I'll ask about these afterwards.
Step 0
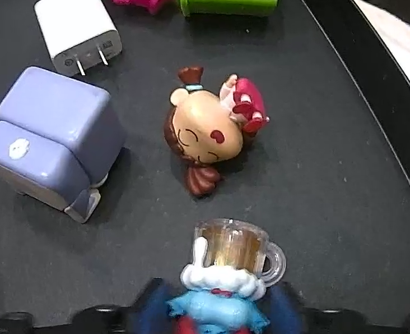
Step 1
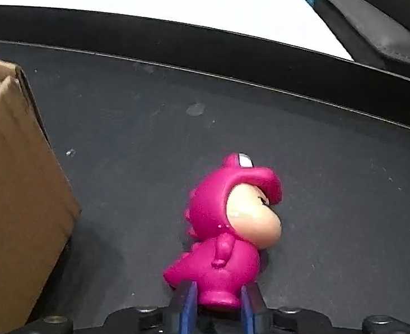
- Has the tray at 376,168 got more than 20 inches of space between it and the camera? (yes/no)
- no
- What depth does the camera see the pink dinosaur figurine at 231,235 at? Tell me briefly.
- About 5.6 inches from the camera.
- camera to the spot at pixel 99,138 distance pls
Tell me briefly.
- Roughly 9.5 inches.
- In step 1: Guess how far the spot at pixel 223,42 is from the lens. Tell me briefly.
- Maybe 10.0 inches.
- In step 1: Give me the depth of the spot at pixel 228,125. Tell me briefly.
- The depth is 9.7 inches.
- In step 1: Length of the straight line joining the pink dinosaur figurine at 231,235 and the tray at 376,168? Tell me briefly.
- I'd say 5.0 inches.
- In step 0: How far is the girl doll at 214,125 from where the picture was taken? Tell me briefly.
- Around 6.5 inches.
